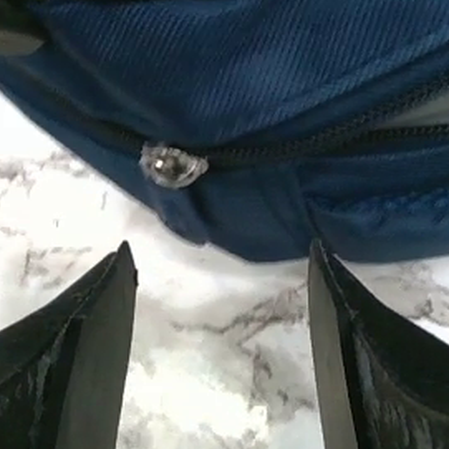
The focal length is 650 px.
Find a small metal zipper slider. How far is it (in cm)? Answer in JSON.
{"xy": [166, 164], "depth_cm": 13.0}
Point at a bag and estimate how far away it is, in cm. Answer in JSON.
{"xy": [391, 22], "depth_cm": 10.1}
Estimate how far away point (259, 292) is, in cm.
22.2
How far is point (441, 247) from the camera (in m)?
0.151
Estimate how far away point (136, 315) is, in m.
0.230
